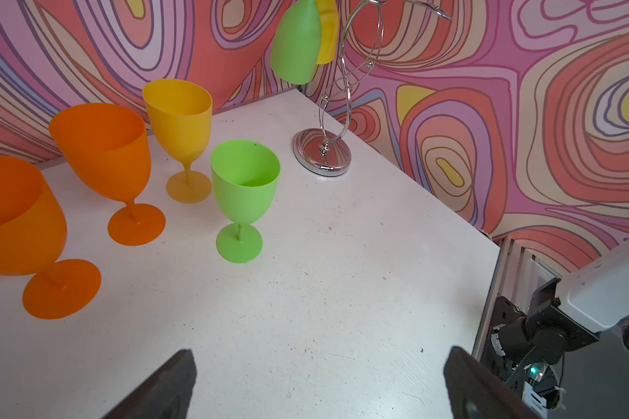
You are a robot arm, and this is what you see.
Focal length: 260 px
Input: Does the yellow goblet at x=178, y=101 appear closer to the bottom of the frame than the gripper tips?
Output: No.
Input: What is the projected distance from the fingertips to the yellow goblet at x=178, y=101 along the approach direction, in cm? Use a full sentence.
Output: The along-axis distance from the fingertips to the yellow goblet at x=178, y=101 works out to 35.3 centimeters.
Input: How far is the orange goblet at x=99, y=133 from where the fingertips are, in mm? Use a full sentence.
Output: From the end effector fingertips to the orange goblet at x=99, y=133 it is 374 millimeters.
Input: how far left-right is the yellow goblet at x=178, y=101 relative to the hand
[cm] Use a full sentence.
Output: The sideways correction needed to align the end effector with the yellow goblet at x=178, y=101 is 20.0 centimeters left.
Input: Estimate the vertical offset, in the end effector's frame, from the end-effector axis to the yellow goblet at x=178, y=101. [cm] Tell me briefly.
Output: It's 6.5 centimeters up in the gripper's frame.
